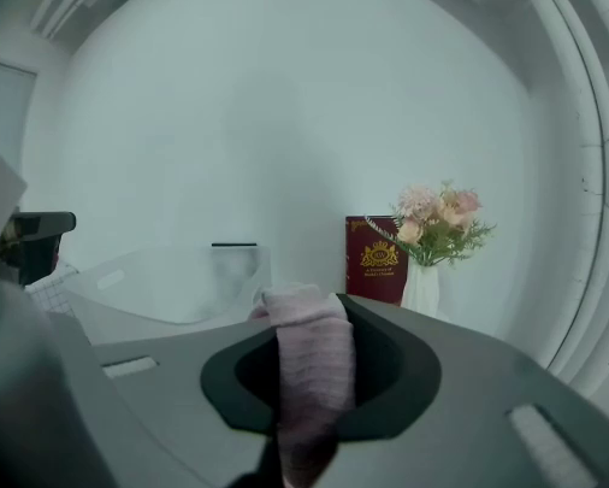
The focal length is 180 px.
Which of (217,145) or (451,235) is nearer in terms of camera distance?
(451,235)

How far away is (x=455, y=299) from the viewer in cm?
53.5

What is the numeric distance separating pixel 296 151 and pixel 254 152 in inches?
4.86

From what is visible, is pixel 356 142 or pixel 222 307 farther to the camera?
pixel 222 307

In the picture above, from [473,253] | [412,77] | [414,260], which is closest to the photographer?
[414,260]

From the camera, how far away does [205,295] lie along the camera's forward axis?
24.47 inches

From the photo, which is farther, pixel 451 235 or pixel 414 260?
pixel 414 260

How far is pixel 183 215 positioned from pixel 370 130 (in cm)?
64.2

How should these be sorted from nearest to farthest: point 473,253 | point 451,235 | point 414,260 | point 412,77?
point 451,235, point 414,260, point 412,77, point 473,253

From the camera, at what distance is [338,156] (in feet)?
1.483

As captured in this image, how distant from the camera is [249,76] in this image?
41.0cm

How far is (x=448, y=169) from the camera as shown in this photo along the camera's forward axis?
0.416 meters

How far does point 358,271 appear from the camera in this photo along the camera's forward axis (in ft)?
1.664

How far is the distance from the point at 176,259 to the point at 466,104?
1.132 m

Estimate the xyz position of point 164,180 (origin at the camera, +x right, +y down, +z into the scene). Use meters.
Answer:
(-0.493, -0.203, 0.536)

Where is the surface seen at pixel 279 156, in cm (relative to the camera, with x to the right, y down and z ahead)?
(-7.3, -24.3, 47.1)

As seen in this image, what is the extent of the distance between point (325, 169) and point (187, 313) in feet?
2.404

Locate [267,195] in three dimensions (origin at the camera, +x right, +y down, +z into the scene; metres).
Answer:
(-0.107, -0.136, 0.507)

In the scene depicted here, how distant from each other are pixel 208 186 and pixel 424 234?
581 mm

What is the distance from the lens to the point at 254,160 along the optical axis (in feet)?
1.586

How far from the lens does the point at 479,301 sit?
0.527 metres

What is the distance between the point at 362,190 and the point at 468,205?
29.0 centimetres

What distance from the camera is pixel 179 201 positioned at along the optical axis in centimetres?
54.9
